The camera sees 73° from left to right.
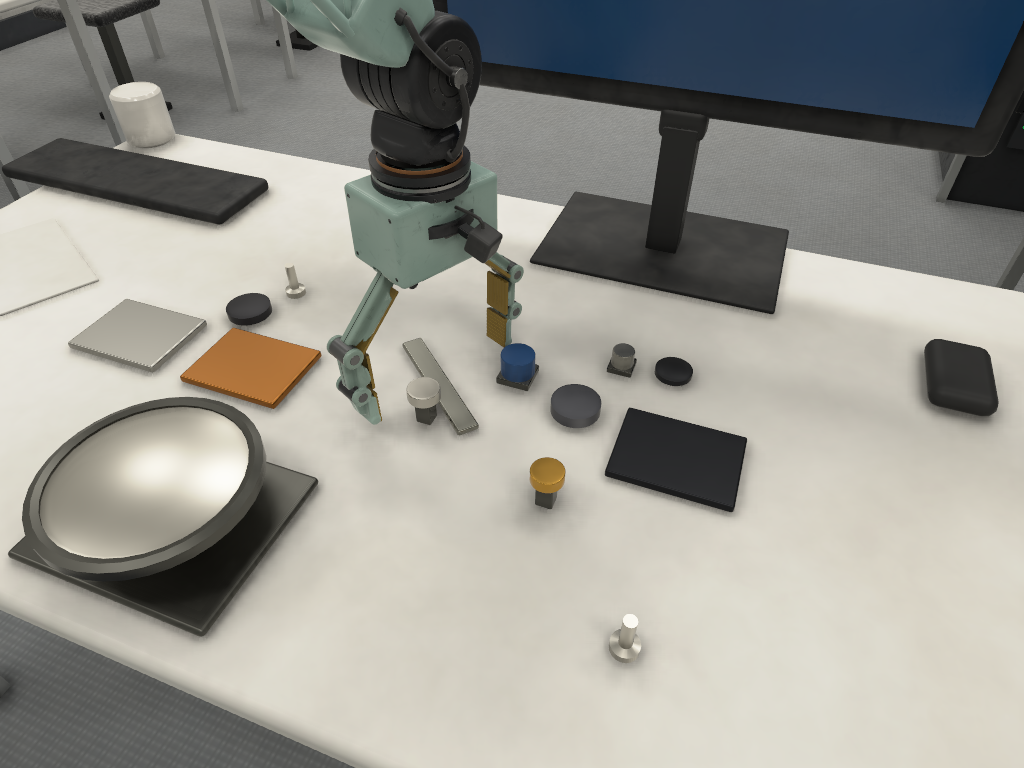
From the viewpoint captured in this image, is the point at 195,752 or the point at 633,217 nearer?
the point at 633,217

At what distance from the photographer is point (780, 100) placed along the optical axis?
81.6 cm

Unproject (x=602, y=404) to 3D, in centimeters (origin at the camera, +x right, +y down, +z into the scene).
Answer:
(10.2, 2.3, 78.9)

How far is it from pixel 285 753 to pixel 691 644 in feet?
3.062

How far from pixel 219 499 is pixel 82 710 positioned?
0.972m

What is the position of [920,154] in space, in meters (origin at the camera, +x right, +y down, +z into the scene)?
(1.720, -0.966, 2.933)

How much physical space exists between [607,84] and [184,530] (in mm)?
708

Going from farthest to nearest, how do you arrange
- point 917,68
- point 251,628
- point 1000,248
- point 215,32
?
point 215,32
point 1000,248
point 917,68
point 251,628

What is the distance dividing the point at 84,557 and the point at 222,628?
0.124 m

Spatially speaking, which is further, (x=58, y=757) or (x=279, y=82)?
(x=279, y=82)

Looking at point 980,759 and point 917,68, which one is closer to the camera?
point 980,759

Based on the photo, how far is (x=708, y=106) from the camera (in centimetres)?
85.9

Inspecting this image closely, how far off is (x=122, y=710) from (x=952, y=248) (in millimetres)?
2710

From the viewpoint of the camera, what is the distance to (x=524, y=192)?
2.689 m

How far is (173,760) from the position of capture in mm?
1202

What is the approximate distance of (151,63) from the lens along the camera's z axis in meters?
3.736

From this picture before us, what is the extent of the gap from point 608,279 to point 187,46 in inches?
156.58

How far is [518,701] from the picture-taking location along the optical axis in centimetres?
54.7

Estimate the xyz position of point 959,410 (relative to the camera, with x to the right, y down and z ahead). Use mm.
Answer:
(496, 29, 772)

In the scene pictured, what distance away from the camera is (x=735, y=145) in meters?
2.996

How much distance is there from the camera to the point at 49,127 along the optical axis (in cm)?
312.9

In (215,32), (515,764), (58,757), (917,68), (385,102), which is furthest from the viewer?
(215,32)

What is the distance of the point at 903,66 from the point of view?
750mm
